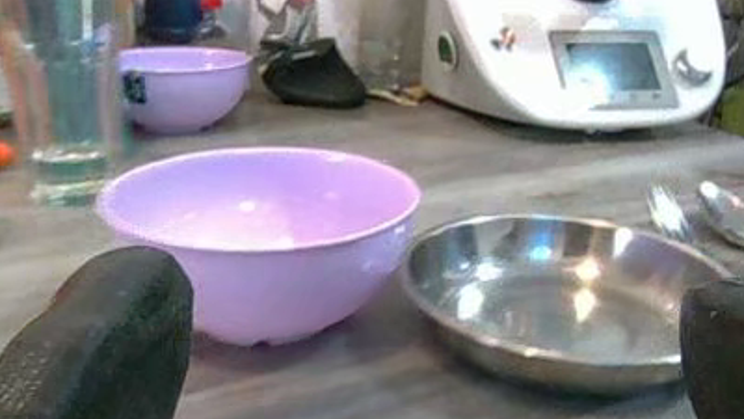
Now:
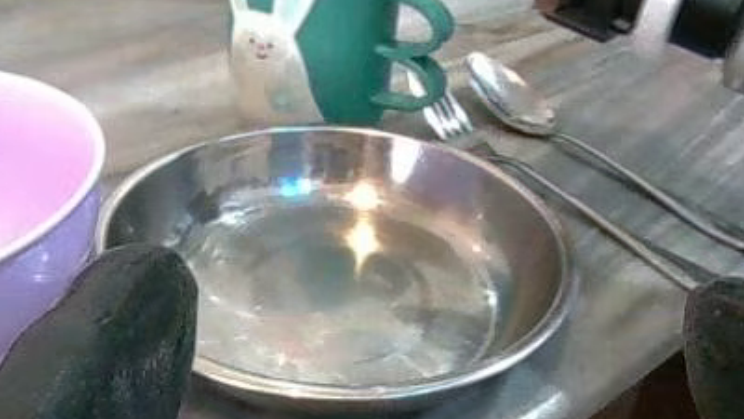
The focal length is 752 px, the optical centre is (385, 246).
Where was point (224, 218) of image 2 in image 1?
[487, 272]
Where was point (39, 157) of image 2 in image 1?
[373, 205]
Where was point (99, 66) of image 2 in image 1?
hidden
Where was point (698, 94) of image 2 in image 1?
out of view
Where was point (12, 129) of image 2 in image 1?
[359, 188]
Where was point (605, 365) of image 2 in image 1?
out of view
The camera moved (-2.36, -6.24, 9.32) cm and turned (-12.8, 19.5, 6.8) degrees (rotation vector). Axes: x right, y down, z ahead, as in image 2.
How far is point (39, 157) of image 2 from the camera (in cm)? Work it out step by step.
Same point in image 1: (373, 205)
Lens distortion: small
Corrected for the turn = (373, 205) rotated by (12.8, -19.5, -6.8) degrees = (82, 40)
Parallax in y = 40 - 157 = -117 px
Pixels from centre = 40 - 246 = -206 px
Depth = (focal length * move down - pixels from centre * move ahead) / parallax = (752 * (-6.24) - (-206) * 9.32) / (-117) = (-4692.48 - (-1919.92)) / (-117) = -2772.56 / (-117) = 23.7 cm
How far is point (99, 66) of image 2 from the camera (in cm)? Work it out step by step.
Same point in image 1: hidden, so can't triangulate
Depth by eye: about 42.2 cm
